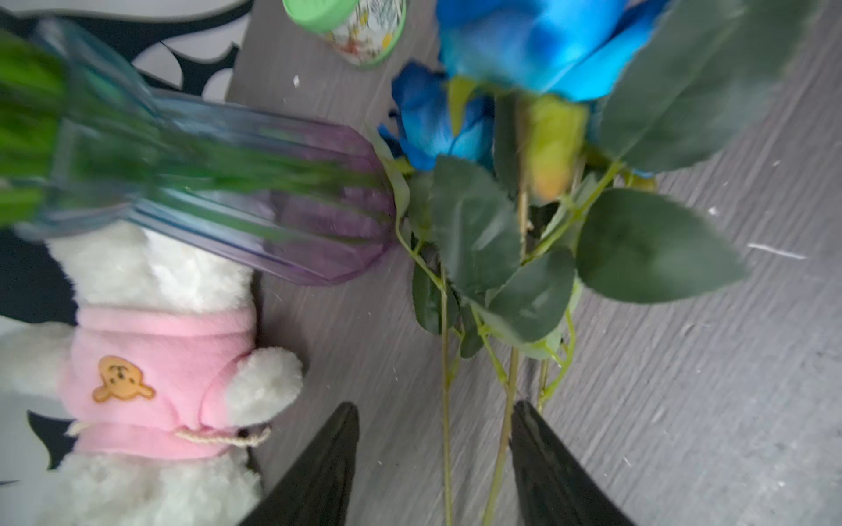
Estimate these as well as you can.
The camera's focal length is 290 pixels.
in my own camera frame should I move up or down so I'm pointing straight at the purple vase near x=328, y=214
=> up
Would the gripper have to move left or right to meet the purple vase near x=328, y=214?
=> left
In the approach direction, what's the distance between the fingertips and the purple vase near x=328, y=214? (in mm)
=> approximately 78 mm
